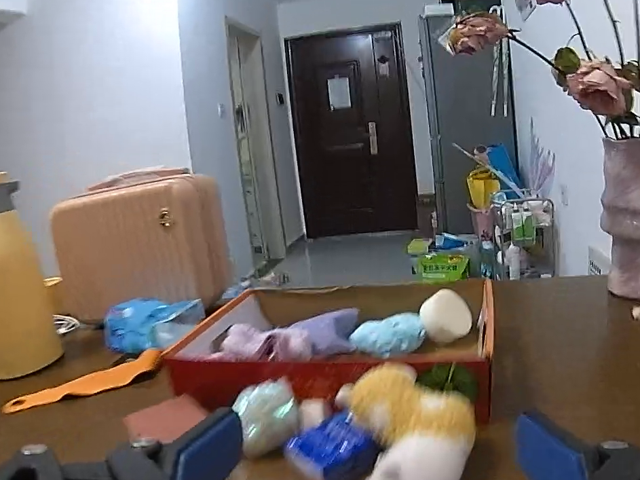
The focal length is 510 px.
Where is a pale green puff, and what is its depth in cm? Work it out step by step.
Position in the image: (263, 415)
Edges: (259, 384), (275, 450)
Size in the image = sqrt((275 - 259)^2 + (450 - 384)^2) = 68 px
True size ≈ 5.9 cm
Distance from the camera = focal length * true size / size in the image = 510 * 5.9 / 68 = 44.2 cm
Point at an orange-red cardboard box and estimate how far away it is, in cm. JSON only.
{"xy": [311, 375], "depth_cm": 45.0}
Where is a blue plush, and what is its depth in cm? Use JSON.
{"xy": [388, 334], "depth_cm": 58.2}
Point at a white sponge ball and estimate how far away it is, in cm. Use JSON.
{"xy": [445, 318], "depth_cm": 59.7}
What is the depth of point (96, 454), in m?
0.436
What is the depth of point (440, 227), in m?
3.331
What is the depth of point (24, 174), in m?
2.908
